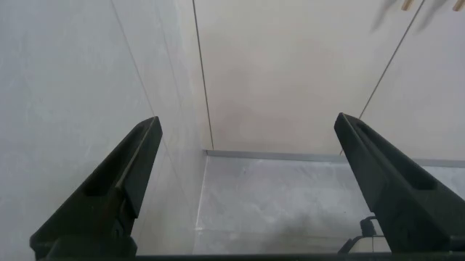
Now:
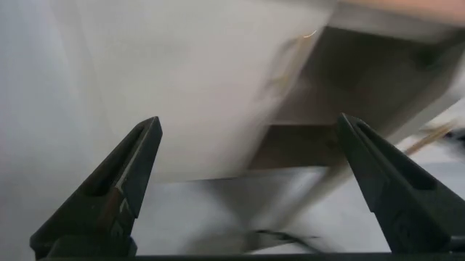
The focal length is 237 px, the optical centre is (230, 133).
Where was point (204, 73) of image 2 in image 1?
out of view
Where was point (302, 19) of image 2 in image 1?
out of view
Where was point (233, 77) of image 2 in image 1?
out of view
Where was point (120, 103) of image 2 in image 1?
[218, 25]
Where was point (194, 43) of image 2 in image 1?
out of view
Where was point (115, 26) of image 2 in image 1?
out of view
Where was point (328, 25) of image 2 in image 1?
out of view
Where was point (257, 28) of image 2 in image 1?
out of view
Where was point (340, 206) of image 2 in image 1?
out of view
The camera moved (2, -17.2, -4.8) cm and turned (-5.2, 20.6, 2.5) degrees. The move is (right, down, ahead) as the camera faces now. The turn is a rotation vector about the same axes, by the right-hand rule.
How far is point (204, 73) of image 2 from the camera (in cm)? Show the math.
Match in image 1: out of view, so can't triangulate
Estimated depth ≈ 39.9 cm
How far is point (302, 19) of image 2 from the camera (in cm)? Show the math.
Match in image 1: out of view, so can't triangulate
Estimated depth ≈ 35.1 cm
